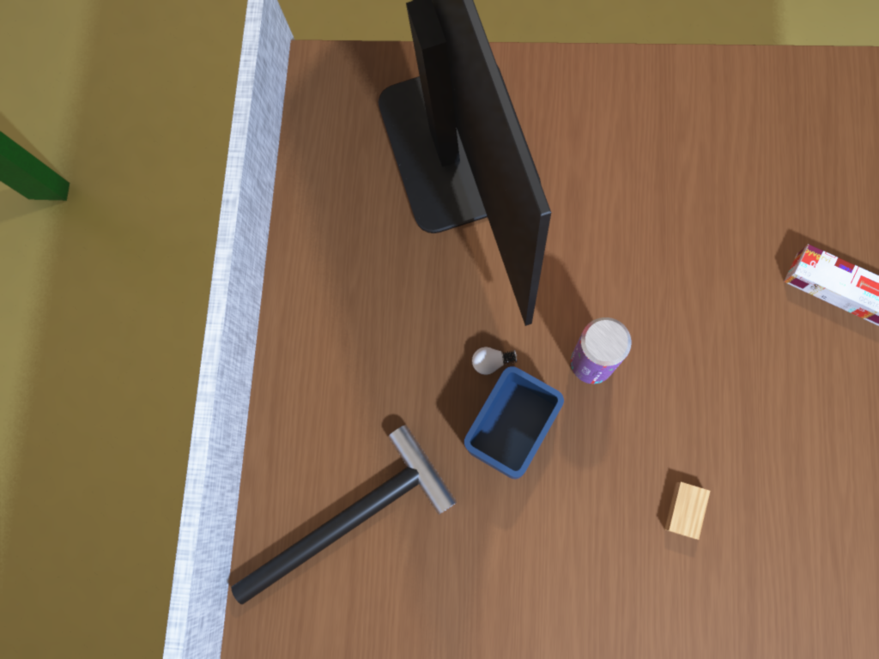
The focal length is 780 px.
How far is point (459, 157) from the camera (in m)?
1.007
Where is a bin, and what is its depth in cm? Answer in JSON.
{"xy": [513, 422], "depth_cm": 94.6}
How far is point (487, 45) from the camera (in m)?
0.577
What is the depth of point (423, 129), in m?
1.033
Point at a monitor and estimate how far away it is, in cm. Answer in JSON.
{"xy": [484, 135], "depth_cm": 70.6}
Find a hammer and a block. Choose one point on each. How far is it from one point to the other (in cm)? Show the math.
Hammer: at (354, 515), depth: about 91.4 cm
Block: at (687, 510), depth: about 88.7 cm
Offset across the image: about 38.2 cm
Depth offset = 91.4 - 88.7 = 2.7 cm
Total distance = sqrt(offset across the image^2 + depth offset^2) = sqrt(38.2^2 + 2.7^2) = 38.3 cm
